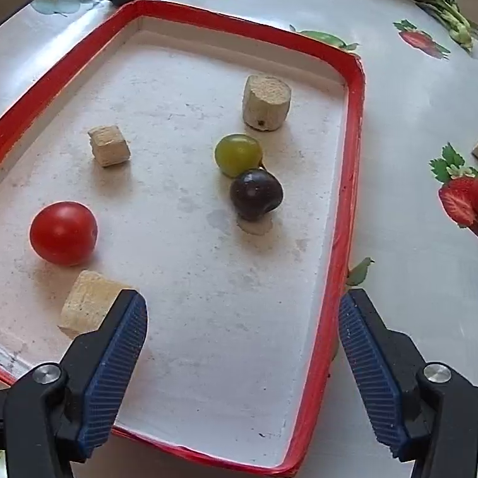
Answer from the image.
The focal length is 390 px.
how wide the dark fruit near column 255, row 193 is?
Options: 3 cm | 5 cm
Answer: 3 cm
How far is the red tomato near column 62, row 233 away from the green fruit near column 237, row 153?
Options: 30 cm | 18 cm | 6 cm | 10 cm
Answer: 10 cm
What's the z-distance of the red tomato near column 62, row 233 from the camera?
Options: 16 cm | 24 cm
Answer: 16 cm
